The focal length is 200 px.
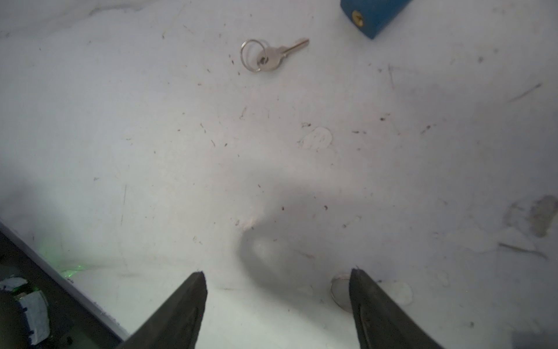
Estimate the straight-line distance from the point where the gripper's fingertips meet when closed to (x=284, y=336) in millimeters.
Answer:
48

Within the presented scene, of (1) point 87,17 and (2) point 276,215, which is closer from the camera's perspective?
(2) point 276,215

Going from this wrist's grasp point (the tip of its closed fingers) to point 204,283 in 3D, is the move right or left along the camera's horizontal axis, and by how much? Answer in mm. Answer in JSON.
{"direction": "left", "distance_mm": 33}

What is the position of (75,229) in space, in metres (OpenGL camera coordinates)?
(-0.157, -0.044, -0.153)

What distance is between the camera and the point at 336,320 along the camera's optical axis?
108mm

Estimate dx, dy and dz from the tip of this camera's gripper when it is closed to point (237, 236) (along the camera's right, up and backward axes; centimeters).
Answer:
(-2.3, 1.1, -2.7)

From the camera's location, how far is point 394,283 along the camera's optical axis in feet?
0.332

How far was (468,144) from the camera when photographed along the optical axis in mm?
92

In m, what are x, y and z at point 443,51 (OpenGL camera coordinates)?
(0.081, 0.052, -0.094)

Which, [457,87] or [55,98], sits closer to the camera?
[457,87]

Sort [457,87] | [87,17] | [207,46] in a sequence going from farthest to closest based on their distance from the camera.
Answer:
[87,17]
[207,46]
[457,87]

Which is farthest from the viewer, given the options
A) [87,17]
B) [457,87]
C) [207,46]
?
[87,17]

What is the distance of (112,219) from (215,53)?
134 mm

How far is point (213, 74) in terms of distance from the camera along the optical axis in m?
0.123

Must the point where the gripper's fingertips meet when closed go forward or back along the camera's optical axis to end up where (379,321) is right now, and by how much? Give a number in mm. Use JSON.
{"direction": "back", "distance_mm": 25}

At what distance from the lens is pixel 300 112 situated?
0.363 feet

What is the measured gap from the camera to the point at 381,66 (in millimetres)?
100

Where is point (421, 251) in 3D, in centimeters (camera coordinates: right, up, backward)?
(7.3, -3.9, -9.8)

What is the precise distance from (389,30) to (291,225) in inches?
4.26

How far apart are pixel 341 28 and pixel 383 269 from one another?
12.1cm

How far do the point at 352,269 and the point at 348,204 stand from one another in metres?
0.030

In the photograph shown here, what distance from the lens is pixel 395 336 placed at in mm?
60

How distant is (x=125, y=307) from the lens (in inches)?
5.63

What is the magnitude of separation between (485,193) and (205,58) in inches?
6.49

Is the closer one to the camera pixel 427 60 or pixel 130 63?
pixel 427 60

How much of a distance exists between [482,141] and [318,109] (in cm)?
7.7

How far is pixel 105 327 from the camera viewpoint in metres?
0.148
